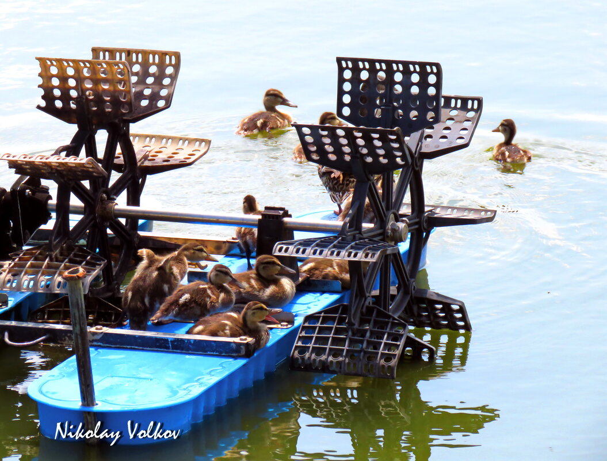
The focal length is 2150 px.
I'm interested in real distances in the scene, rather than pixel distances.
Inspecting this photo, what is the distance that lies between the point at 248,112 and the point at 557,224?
6.81 meters

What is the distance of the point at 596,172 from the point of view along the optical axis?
1769 cm

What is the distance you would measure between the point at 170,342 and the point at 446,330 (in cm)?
273

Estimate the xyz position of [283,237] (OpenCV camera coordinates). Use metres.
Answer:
(-0.11, 0.04, 11.29)

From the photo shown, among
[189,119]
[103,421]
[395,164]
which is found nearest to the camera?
[103,421]

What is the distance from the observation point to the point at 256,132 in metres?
20.1

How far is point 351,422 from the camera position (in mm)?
9758

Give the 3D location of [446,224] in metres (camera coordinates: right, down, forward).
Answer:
(0.78, -0.03, 11.77)

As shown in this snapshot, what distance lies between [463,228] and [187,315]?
504cm

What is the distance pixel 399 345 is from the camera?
1000 cm

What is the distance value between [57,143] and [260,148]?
1.85 m

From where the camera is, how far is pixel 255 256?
1253 cm

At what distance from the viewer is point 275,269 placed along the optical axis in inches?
432

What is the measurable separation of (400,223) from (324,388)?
0.97m

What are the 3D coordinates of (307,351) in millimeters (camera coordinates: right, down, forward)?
(19, 568, 10062)

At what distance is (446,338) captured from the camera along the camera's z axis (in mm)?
11766

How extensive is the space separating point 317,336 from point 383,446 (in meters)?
0.97

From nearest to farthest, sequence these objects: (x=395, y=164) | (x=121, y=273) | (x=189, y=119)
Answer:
1. (x=395, y=164)
2. (x=121, y=273)
3. (x=189, y=119)

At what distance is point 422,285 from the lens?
13352 mm

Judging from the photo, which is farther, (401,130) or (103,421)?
(401,130)

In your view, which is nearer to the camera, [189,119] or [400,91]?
[400,91]

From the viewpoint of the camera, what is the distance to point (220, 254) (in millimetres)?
12875
